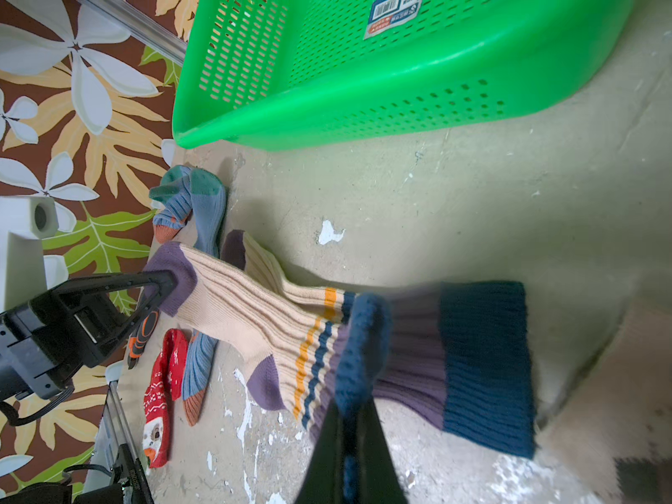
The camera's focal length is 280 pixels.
<question>Camera distance of the surface at [656, 317]?
A: 0.104 meters
B: 0.064 meters
C: 0.024 meters
D: 0.039 meters</question>
<answer>A</answer>
<question>How far back from the lens is the surface at [504, 476]?
A: 0.133 meters
B: 0.330 meters
C: 0.209 meters</question>
<answer>A</answer>
<question>Can you tell if the surface at [149, 147] is closer to the camera than the surface at [480, 137]?
A: Yes
B: No</question>
<answer>B</answer>
<question>What distance separates the surface at [202, 446] from the camera?
A: 0.230 meters
B: 0.332 meters</question>
<answer>B</answer>
